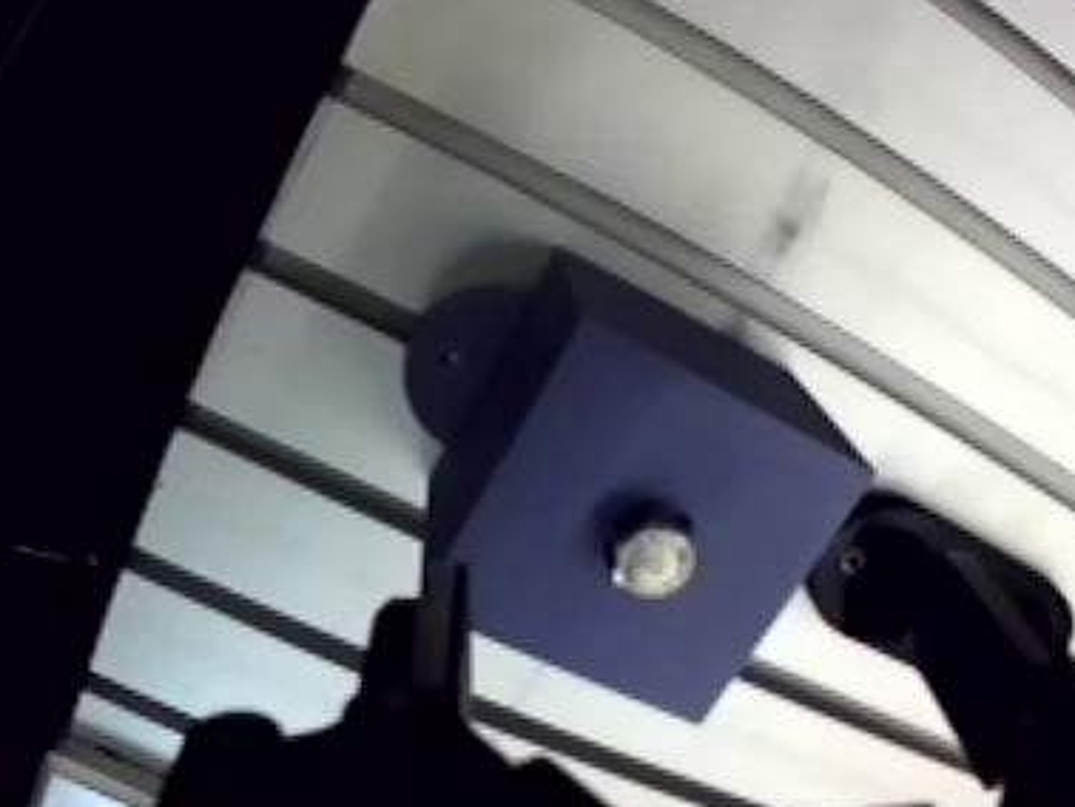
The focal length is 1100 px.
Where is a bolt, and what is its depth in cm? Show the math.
Pixel: (652, 552)
Edge pixels: (615, 561), (695, 561)
Size in pixels = 695 - 615 = 80 px
Real size: about 1.7 cm
Depth = focal length * real size / size in pixels = 1100 * 1.7 / 80 = 23.4 cm
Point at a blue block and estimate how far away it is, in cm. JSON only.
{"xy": [547, 441], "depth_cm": 22.4}
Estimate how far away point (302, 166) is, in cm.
26.7
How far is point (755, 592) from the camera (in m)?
0.24
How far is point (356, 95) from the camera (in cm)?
27.0
